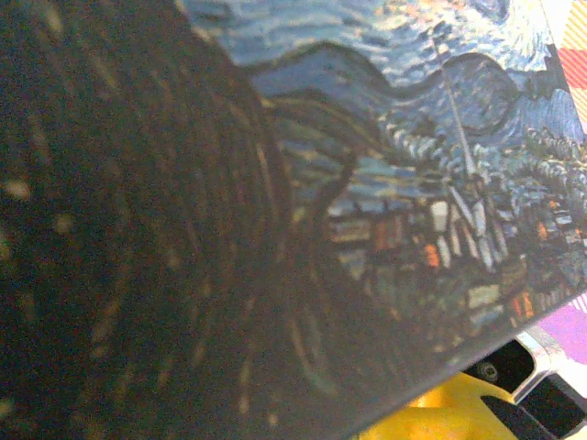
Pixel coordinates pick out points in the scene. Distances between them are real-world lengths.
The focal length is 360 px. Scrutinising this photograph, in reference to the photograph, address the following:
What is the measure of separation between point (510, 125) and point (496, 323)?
43mm

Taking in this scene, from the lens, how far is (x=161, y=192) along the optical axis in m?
0.043

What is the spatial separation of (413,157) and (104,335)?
0.173 ft

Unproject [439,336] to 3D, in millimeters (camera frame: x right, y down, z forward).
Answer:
(25, 19, 58)

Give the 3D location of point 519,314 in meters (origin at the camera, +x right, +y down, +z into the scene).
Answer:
(0.044, 0.018, 0.068)

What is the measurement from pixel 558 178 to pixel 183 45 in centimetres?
8.7

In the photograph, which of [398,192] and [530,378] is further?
[530,378]

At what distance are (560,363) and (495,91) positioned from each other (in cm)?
11.8

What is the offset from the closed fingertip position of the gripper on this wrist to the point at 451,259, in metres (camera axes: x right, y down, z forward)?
(0.027, -0.028, -0.031)

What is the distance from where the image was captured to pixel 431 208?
0.202ft

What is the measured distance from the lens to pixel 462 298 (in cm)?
6.2

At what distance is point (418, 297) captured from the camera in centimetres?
5.7

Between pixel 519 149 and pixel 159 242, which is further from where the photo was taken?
pixel 519 149

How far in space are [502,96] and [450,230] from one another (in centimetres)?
3.8

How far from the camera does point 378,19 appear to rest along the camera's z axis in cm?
6.4

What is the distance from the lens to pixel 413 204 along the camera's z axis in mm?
60

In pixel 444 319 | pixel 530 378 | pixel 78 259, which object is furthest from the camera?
pixel 530 378

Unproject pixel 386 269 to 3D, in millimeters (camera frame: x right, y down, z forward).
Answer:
(15, 7, 56)

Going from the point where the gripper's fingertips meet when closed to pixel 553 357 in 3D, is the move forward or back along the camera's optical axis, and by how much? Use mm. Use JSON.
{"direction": "forward", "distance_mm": 45}

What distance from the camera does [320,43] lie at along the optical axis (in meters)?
0.057

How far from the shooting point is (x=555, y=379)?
13.3 cm

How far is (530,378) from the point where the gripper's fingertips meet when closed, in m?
0.104

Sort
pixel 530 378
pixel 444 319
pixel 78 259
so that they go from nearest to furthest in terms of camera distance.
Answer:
pixel 78 259, pixel 444 319, pixel 530 378

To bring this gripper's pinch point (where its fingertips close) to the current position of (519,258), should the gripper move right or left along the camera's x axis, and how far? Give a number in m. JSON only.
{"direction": "right", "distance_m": 0.045}

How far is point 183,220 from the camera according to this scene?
43mm

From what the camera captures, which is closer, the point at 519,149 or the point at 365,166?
the point at 365,166
